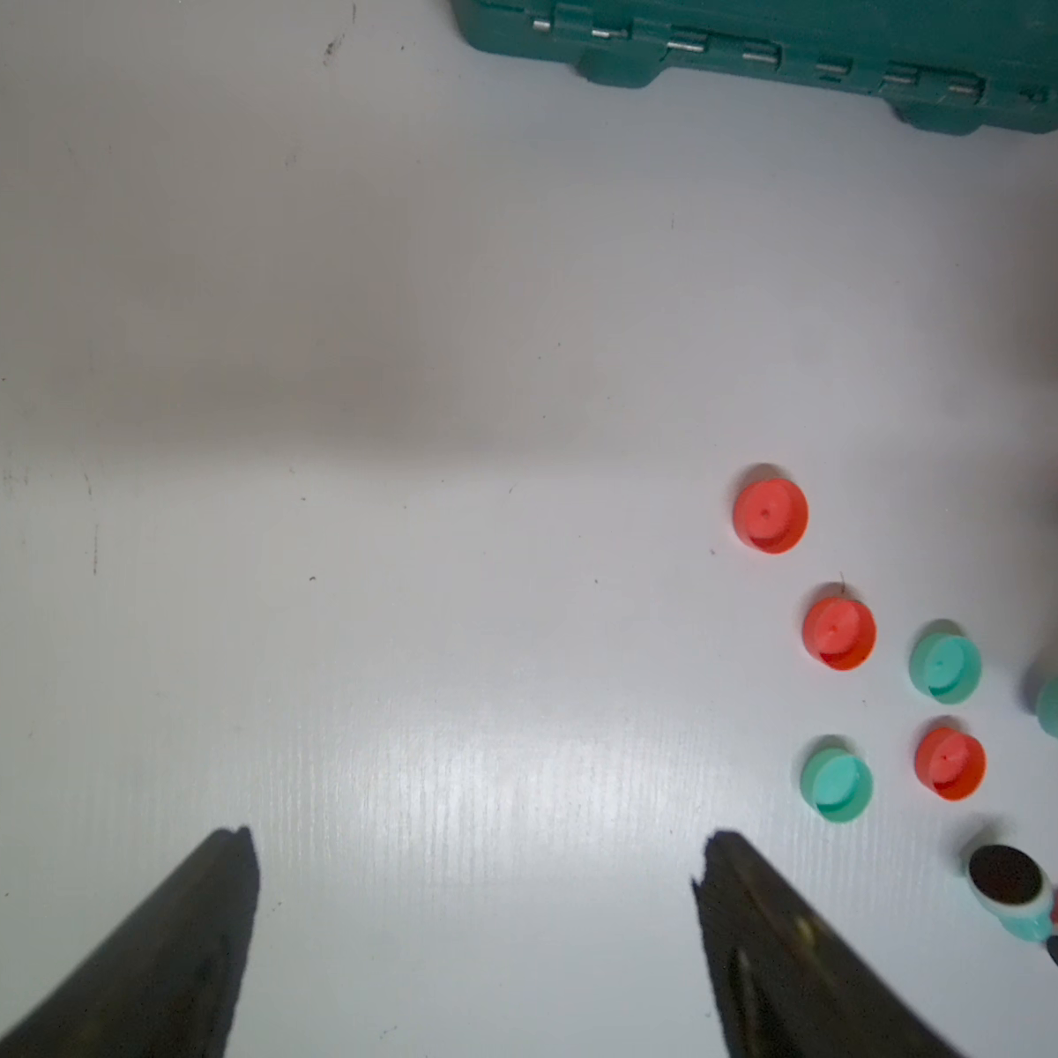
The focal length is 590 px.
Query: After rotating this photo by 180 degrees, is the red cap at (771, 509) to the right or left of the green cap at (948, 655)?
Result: right
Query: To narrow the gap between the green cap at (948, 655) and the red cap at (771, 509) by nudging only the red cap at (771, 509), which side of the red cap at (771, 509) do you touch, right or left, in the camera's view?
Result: left
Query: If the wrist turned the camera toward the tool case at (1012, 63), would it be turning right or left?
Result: right
